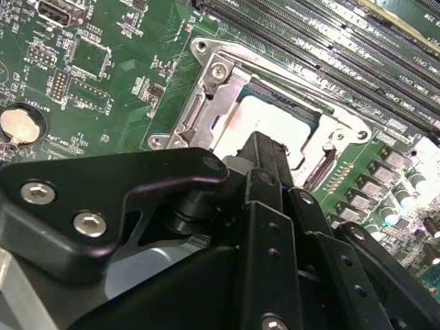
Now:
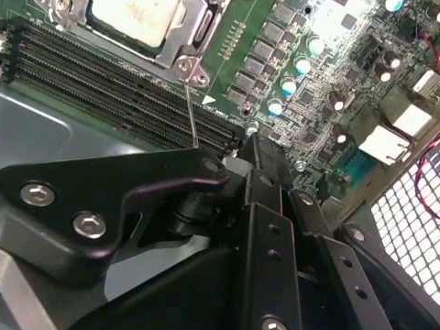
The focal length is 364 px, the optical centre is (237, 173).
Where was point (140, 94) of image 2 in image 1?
hidden
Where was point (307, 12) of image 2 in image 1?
[413, 154]
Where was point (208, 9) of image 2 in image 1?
[324, 156]
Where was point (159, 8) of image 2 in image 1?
hidden
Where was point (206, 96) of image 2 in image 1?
hidden
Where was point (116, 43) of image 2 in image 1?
hidden
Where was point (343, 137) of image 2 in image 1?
[437, 260]
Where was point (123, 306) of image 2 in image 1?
on the gripper
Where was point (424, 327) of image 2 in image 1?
on the gripper
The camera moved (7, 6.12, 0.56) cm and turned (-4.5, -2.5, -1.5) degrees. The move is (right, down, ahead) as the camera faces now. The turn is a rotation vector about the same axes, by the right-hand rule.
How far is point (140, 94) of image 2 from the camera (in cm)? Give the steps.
Match in image 1: hidden, so can't triangulate
Estimated depth ≈ 22.0 cm
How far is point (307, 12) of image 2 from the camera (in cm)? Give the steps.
Match in image 1: (413, 154)
Lens distortion: small
With the camera's turn undone = (413, 154) rotated by (4.5, 2.5, 1.5) degrees = (435, 129)
Parallax in x = 435 - 307 = 128 px
Pixels from centre = 435 - 237 = 198 px
Depth = (focal length · move right - pixels from centre · move ahead) / parallax = (364 · 7 - 198 · 0.56) / 128 = (2548 - 110.88) / 128 = 2437.12 / 128 = 19.0 cm
